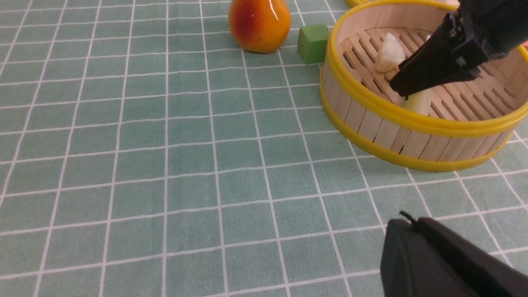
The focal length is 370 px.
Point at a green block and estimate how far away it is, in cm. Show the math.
Pixel: (313, 38)
Endpoints: (313, 24), (313, 63)
Span in the image = 63 - 24 = 39 px
Actual span ~ 4.8 cm
Distance from the camera = focal length * actual span / span in the image = 370 * 4.8 / 39 = 45.5 cm
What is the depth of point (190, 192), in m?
0.36
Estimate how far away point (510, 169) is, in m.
0.40
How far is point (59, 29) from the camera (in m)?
0.52
